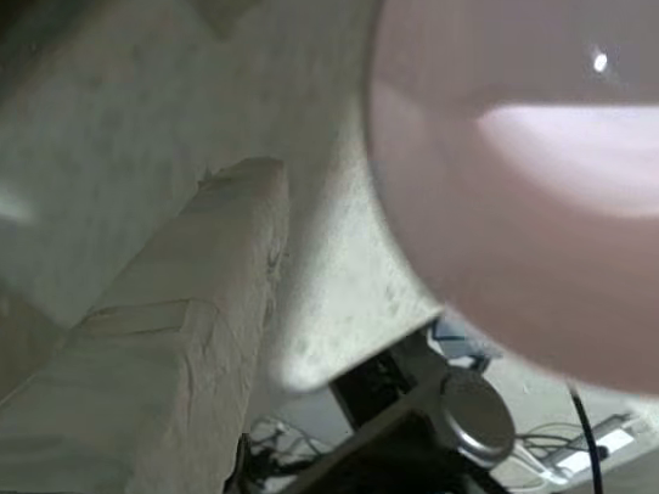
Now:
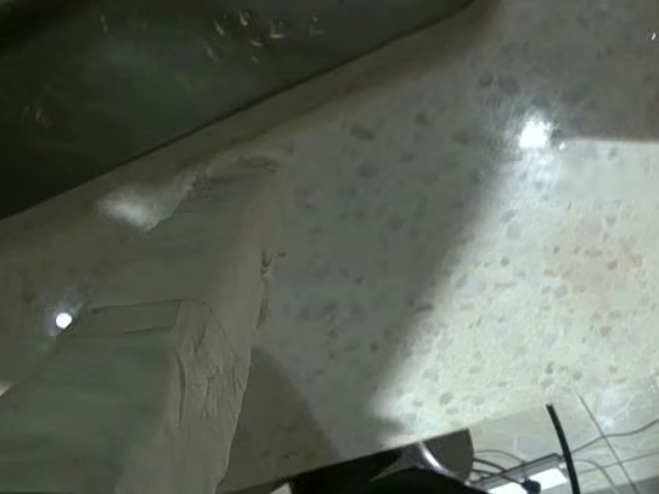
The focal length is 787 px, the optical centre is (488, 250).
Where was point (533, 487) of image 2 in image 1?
[599, 451]
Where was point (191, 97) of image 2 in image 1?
hidden
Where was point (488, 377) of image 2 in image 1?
[333, 316]
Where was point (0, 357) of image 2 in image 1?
out of view
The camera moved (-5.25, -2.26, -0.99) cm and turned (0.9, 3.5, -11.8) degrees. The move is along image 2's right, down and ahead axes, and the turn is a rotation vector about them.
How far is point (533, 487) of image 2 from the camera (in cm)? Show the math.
In image 1: (599, 451)
Lens distortion: small
Without the rotation = (599, 451) rotated by (-0.9, -3.5, 11.8) degrees = (506, 477)
Parallax in x = 506 - 533 = -27 px
Pixels from centre = 506 - 488 = 18 px
Depth = (focal length * move right - pixels from centre * move ahead) / parallax = (787 * (-5.25) - 18 * (-0.99)) / (-27) = (-4131.75 - (-17.82)) / (-27) = -4113.93 / (-27) = 152.4 cm
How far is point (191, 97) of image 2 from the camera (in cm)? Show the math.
In image 1: hidden, so can't triangulate
Depth ≈ 38.8 cm
